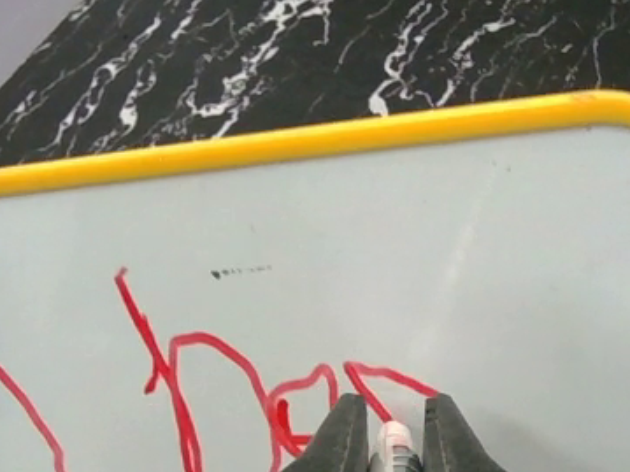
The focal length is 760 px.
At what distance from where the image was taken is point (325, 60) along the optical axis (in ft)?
1.992

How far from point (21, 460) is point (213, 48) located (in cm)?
50.8

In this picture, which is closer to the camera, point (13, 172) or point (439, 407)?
point (439, 407)

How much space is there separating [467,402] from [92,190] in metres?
0.097

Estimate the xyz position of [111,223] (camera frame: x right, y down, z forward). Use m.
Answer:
(-0.046, -0.002, 0.183)

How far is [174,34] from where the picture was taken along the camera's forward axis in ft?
2.318

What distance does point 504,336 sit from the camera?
0.159m

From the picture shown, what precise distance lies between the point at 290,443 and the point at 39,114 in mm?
586

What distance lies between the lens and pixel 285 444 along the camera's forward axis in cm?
18.7

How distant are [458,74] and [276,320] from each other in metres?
0.404

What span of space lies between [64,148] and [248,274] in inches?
20.62

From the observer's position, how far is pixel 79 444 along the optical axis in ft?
0.678

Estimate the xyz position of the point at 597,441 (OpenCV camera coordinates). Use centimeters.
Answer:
(6.1, 4.4, 15.5)

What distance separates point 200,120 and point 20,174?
0.439 m

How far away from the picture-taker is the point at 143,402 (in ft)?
0.646

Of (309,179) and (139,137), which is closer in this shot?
(309,179)

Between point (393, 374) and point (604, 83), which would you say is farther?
point (604, 83)

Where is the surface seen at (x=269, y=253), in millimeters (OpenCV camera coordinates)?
(-10, 4, 173)

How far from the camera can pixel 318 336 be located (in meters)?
0.175

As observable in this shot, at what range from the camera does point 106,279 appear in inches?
7.41

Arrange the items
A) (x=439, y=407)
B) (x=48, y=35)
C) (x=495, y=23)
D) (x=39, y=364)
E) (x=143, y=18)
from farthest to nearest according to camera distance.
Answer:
(x=48, y=35) → (x=143, y=18) → (x=495, y=23) → (x=39, y=364) → (x=439, y=407)

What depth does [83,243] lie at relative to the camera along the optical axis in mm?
186

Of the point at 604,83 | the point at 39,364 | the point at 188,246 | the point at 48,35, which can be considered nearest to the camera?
the point at 188,246
